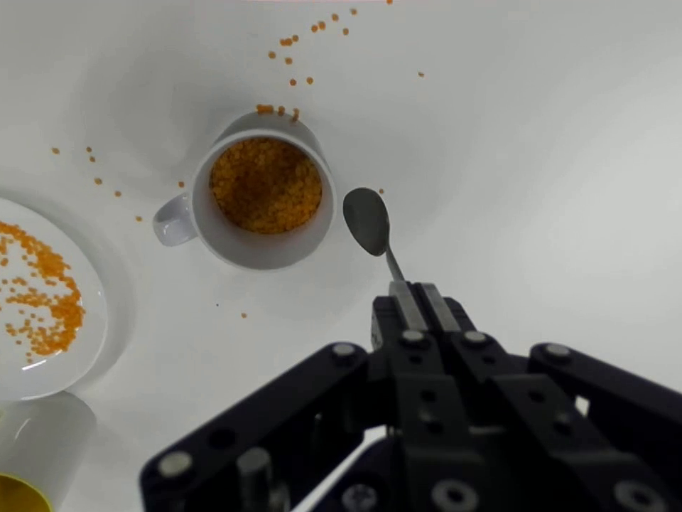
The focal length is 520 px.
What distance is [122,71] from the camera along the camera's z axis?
1.146ft

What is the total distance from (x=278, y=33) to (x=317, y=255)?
6.58 inches

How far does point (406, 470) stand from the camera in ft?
0.279

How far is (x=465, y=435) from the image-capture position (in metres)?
0.090

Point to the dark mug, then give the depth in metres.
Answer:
[265,251], 0.363 metres

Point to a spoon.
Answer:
(366, 221)

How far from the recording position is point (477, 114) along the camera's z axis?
1.274 feet

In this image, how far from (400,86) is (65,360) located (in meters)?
0.350

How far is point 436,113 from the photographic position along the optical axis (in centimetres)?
38.5

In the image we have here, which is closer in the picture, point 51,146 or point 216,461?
point 216,461

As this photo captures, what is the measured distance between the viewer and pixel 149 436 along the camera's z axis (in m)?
0.479

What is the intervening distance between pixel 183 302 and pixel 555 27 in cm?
34.9

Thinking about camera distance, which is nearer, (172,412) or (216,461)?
(216,461)

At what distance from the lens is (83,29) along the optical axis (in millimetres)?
337

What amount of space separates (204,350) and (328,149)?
0.205 m

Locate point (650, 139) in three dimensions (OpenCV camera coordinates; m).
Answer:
(0.240, -0.090, 0.412)

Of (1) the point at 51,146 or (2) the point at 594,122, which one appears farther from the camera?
(2) the point at 594,122

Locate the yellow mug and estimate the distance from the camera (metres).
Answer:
[32, 437], 0.408 metres

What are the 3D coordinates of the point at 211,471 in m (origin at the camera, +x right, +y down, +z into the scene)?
(-0.021, 0.035, 0.083)

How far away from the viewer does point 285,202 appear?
0.383 m
